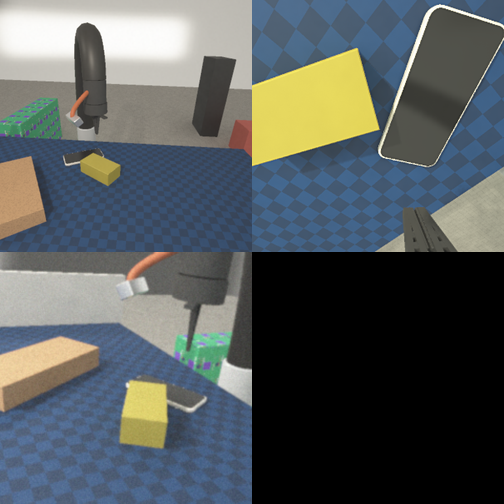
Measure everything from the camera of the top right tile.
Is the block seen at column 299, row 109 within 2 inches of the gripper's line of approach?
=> no
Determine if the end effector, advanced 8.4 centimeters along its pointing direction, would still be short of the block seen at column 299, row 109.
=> no
